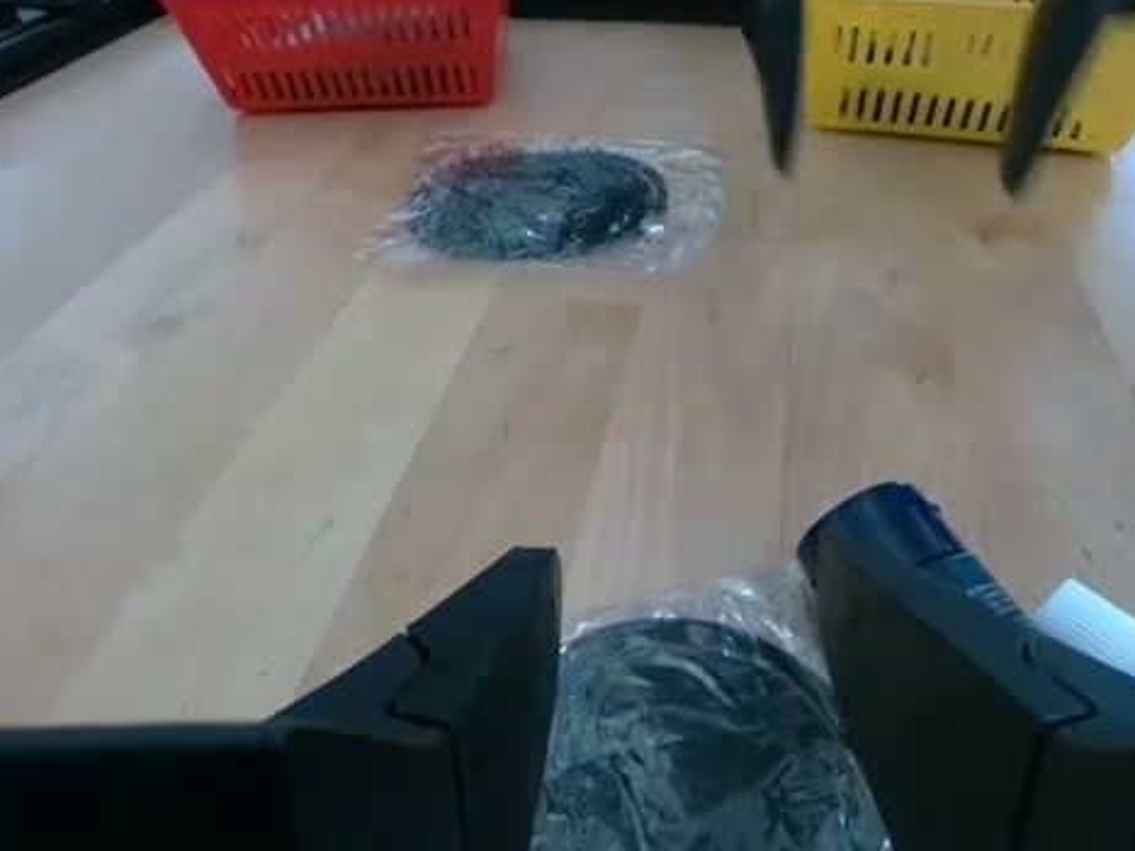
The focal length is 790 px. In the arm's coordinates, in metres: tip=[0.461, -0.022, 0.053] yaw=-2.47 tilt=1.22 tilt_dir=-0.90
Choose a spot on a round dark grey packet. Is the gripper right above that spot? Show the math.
Round dark grey packet: pixel (676, 703)
Where the gripper would land: (667, 743)
Offset right in the image ≈ 0.002 m
Offset up in the image ≈ 0.007 m
Image right, in the arm's axes = (cos(yaw), sin(yaw)) = (cos(-2.47), sin(-2.47)) = (-0.783, -0.622)
Image up, in the arm's axes = (-sin(yaw), cos(yaw)) = (0.622, -0.783)
Move = offset right × image right + offset up × image up = 0.002 × (-0.783, -0.622) + 0.007 × (0.622, -0.783) = (0.003, -0.007) m
New position = tip + move = (0.461, -0.022) + (0.003, -0.007) = (0.464, -0.029) m
Distance to move = √(0.003² + (-0.007)²) = 0.008 m
Lined up (within 0.02 m)? 0.008 < 0.02, so yes
